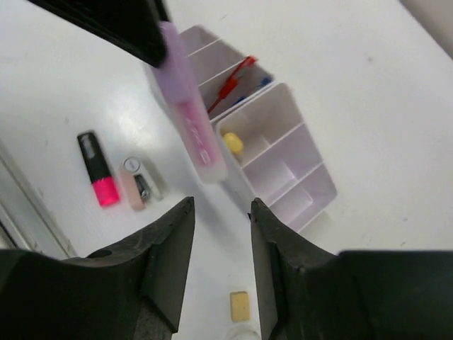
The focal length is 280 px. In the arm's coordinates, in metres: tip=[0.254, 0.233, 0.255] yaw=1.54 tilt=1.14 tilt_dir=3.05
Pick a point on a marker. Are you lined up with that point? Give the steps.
Marker: pixel (102, 183)
Spot straight below the gripper: (205, 227)
Offset right in the image ≈ -0.135 m
Offset up in the image ≈ 0.052 m
Image right, in the arm's axes = (cos(yaw), sin(yaw)) = (cos(1.54), sin(1.54)) = (0.031, 1.000)
Image up, in the arm's axes = (-sin(yaw), cos(yaw)) = (-1.000, 0.031)
Move = offset right × image right + offset up × image up = -0.135 × (0.031, 1.000) + 0.052 × (-1.000, 0.031) = (-0.056, -0.133) m
Target = tip + move = (0.254, 0.233) + (-0.056, -0.133) = (0.198, 0.100) m
Distance to move = √((-0.056)² + (-0.133)²) = 0.144 m
Lined up (within 0.02 m)? 0.144 ≥ 0.02, so no
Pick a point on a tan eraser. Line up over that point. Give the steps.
Tan eraser: pixel (239, 297)
Spot straight below the gripper: (205, 227)
Offset right in the image ≈ 0.047 m
Offset up in the image ≈ -0.089 m
Image right, in the arm's axes = (cos(yaw), sin(yaw)) = (cos(1.54), sin(1.54)) = (0.031, 1.000)
Image up, in the arm's axes = (-sin(yaw), cos(yaw)) = (-1.000, 0.031)
Move = offset right × image right + offset up × image up = 0.047 × (0.031, 1.000) + (-0.089) × (-1.000, 0.031) = (0.090, 0.044) m
Target = tip + move = (0.254, 0.233) + (0.090, 0.044) = (0.344, 0.277) m
Distance to move = √(0.090² + 0.044²) = 0.100 m
Lined up already (within 0.02 m)? 0.100 ≥ 0.02, so no
